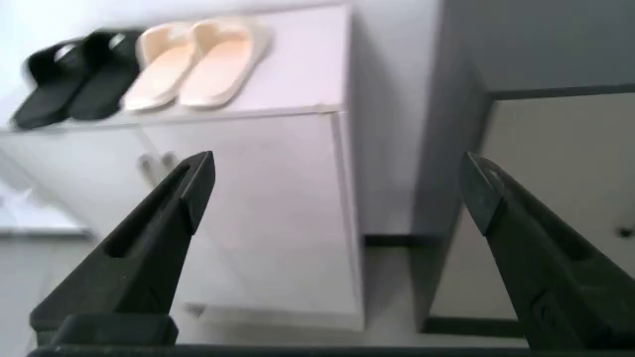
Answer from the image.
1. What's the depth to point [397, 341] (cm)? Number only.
82.0
